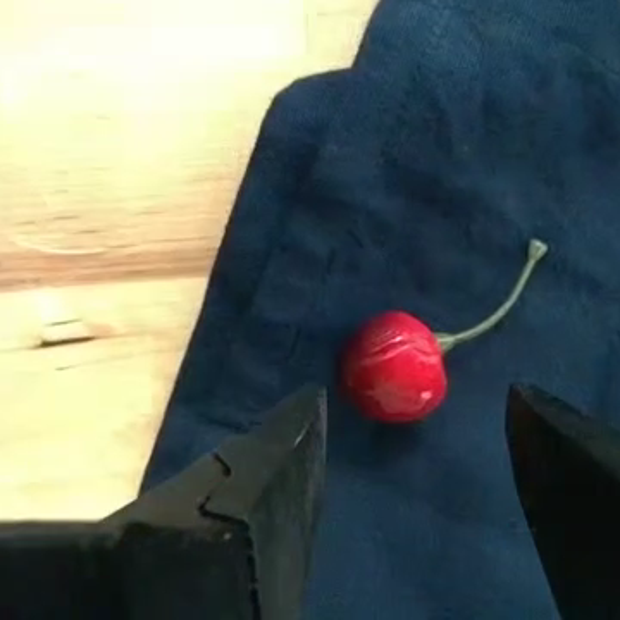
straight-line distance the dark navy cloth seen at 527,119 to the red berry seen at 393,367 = 6 cm.
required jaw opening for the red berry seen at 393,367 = 2 cm.
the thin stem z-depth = 12 cm.
